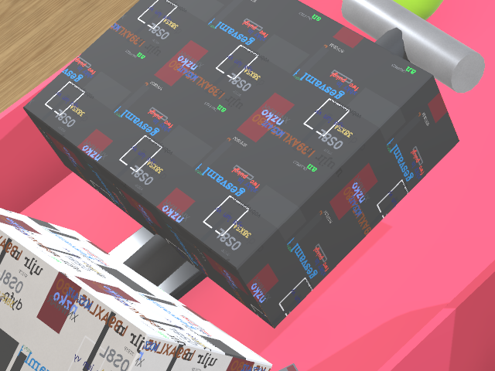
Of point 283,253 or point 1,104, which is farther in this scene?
point 1,104

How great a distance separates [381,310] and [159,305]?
17.0 cm

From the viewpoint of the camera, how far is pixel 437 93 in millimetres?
863

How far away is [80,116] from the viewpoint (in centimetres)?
93.3

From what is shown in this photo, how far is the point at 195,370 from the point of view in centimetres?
72.7

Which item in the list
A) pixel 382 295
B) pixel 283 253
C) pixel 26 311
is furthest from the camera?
pixel 382 295

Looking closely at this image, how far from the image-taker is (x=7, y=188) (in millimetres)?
1060

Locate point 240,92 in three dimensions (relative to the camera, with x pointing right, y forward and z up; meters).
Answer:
(-0.004, 0.897, 0.055)

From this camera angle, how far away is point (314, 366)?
2.868ft

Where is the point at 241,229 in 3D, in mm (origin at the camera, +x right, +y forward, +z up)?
(-3, 833, -24)

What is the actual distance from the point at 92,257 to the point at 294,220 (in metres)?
0.111

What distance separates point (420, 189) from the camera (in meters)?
0.966

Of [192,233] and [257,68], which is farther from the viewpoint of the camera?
[257,68]

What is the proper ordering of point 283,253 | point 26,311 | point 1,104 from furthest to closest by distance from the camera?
point 1,104, point 283,253, point 26,311

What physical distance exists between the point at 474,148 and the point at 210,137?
19.3cm

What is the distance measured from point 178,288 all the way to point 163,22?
167 mm

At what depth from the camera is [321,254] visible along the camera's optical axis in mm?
861

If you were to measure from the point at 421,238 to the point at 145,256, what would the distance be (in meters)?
0.168

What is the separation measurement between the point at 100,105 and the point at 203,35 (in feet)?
0.252

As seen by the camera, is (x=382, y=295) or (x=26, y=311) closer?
(x=26, y=311)

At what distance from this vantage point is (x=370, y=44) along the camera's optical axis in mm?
883

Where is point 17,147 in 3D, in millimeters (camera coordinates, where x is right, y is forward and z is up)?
(-159, 1055, 26)

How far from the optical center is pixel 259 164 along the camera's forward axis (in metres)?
0.858
